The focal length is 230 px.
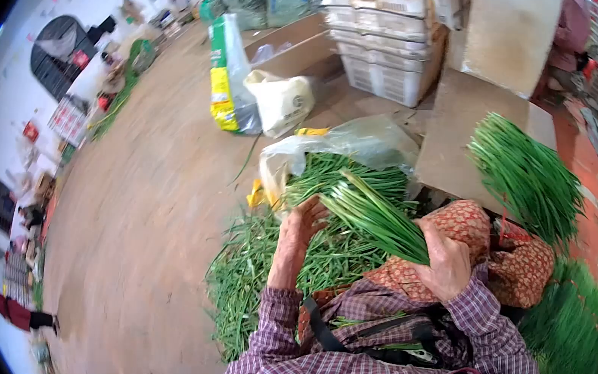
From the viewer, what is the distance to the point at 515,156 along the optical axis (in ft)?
1.099

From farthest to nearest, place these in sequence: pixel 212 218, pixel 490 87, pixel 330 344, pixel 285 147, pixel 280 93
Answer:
pixel 212 218 → pixel 280 93 → pixel 285 147 → pixel 490 87 → pixel 330 344

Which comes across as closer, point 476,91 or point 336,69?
point 476,91

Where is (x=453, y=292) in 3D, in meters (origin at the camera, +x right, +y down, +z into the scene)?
(0.196, 0.136, 0.227)

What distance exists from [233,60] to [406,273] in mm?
1055

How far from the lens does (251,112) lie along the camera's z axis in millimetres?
1124

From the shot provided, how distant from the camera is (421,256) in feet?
0.861

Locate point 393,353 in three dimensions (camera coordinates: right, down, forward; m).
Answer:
(0.150, 0.277, 0.288)

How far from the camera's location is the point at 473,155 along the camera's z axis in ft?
1.378

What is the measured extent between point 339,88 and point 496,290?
1.146m

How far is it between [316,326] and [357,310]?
9.0 centimetres

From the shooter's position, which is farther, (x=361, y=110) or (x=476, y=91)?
(x=361, y=110)

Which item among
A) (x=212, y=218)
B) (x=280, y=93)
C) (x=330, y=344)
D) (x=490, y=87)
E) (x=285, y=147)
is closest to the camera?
(x=330, y=344)

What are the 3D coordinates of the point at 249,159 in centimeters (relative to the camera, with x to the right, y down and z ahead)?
(-25.1, -13.8, 114.8)

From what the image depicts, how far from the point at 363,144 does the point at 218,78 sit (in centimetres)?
76.4

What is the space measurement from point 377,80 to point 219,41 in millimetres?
770

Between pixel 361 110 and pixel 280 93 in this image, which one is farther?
pixel 361 110

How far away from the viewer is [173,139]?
4.736 feet

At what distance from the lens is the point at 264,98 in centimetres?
101.0

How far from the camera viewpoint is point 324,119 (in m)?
1.132

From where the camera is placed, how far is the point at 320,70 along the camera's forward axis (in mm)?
1168

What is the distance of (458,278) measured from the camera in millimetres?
230

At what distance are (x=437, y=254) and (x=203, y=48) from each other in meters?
2.842
